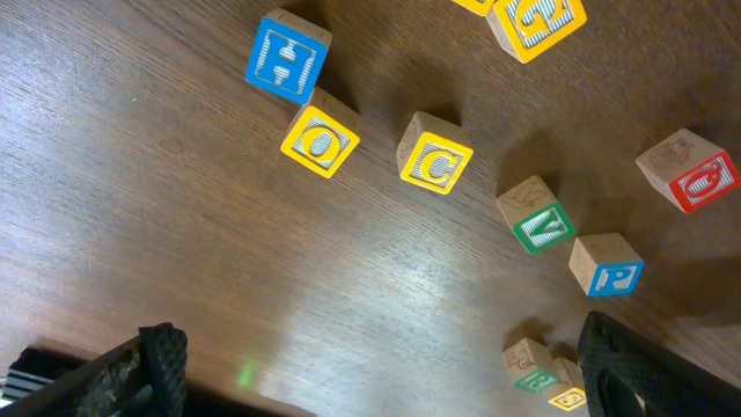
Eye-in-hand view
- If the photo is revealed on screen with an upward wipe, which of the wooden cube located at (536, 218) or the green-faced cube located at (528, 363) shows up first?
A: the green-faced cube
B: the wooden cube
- A
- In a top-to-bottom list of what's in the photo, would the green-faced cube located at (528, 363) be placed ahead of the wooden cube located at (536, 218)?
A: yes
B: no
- B
